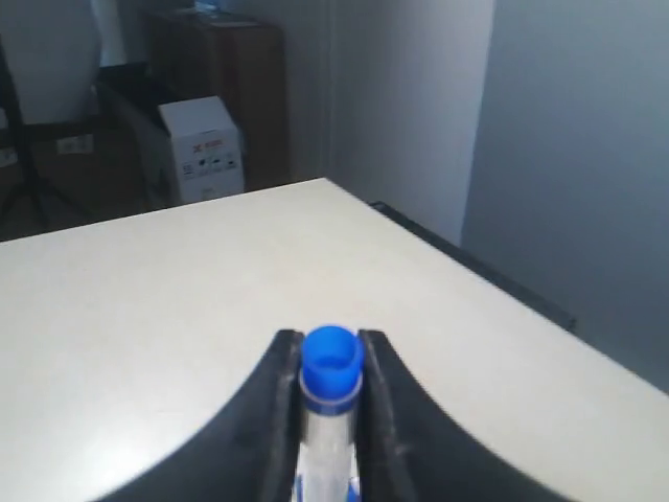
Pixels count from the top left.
* **the white box at pixel (204, 151) distance from viewpoint:** 160.9cm.
* **distant one of the tube at pixel (332, 365), the wooden cabinet at pixel (225, 83):** The wooden cabinet.
* **pixel (26, 173) depth from viewpoint:** 143.7cm.
